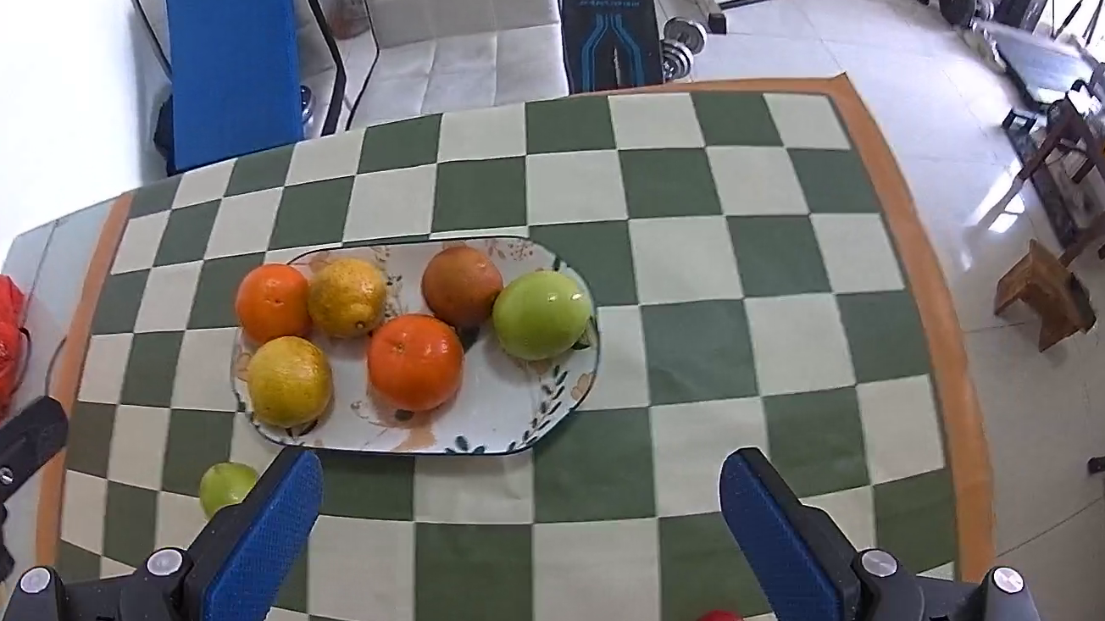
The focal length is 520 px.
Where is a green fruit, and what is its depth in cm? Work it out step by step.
Pixel: (544, 310)
Endpoints: (496, 333), (586, 296)
Span in the image = √((586 - 496)² + (333 - 296)²) = 97 px
Physical span ≈ 6.0 cm
Distance = focal length · physical span / span in the image = 520 · 6.0 / 97 = 32.2 cm
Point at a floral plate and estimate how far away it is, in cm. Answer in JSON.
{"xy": [506, 402], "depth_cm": 34.0}
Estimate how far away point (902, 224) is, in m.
0.366
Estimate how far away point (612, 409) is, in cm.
33.9
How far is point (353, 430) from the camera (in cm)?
33.7
